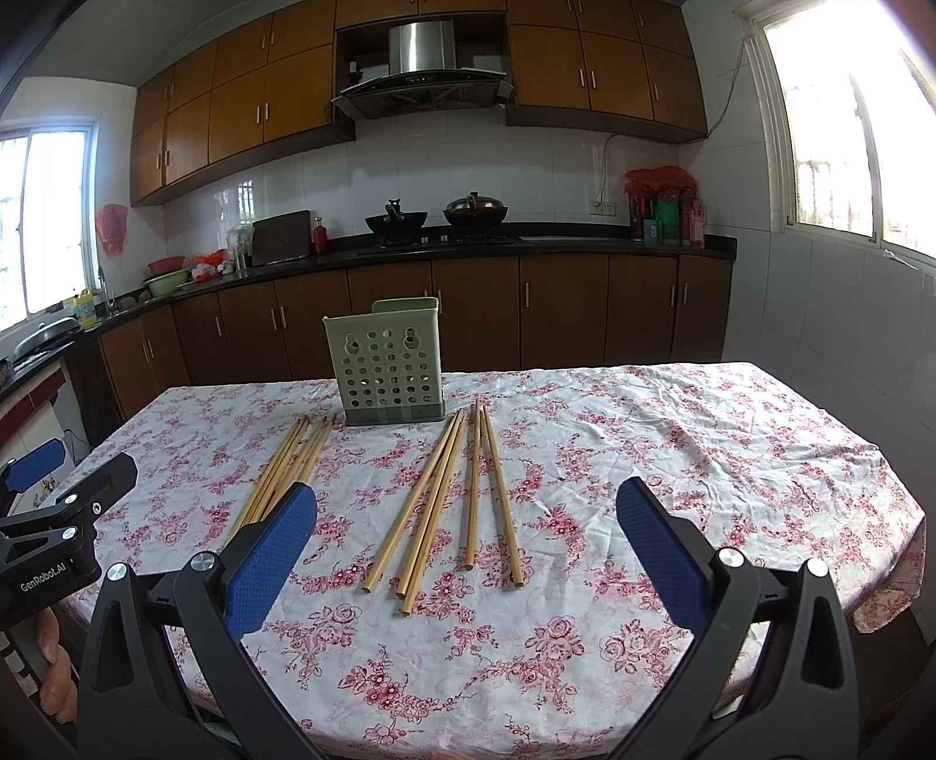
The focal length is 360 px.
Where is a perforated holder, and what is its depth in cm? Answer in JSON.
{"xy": [385, 352], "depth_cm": 40.5}
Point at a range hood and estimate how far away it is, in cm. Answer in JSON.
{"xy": [424, 80], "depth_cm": 123.6}
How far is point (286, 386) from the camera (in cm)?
56.6
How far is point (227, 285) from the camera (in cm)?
148.1
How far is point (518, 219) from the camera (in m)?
1.925
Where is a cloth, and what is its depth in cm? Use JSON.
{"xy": [544, 669], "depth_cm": 16.3}
